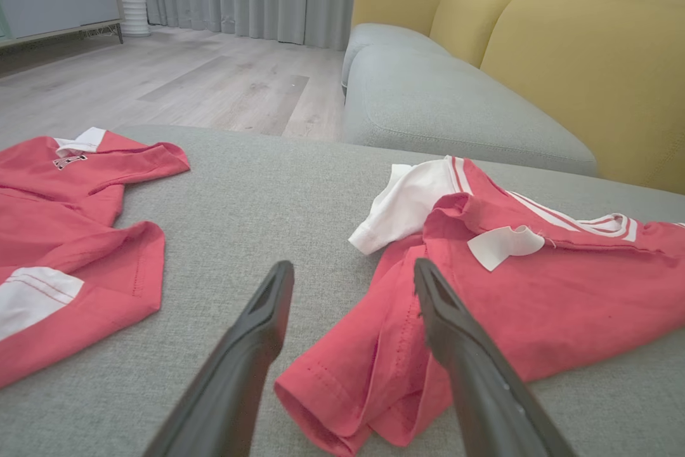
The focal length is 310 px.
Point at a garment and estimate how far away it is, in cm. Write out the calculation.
Location: (615, 280)
Edge pixels: (449, 157), (541, 377)
Span in pixels = √((541 − 449)² + (377 − 157)²) = 238 px
Real span ≈ 17.3 cm
Distance from the camera = focal length × real span / span in pixels = 310 × 17.3 / 238 = 22.5 cm
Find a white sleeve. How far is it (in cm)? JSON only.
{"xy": [424, 181], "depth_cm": 24.9}
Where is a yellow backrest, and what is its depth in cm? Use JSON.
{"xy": [635, 68], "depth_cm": 66.2}
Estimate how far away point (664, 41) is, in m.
0.599
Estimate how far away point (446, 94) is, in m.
0.768
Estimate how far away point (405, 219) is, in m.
0.239
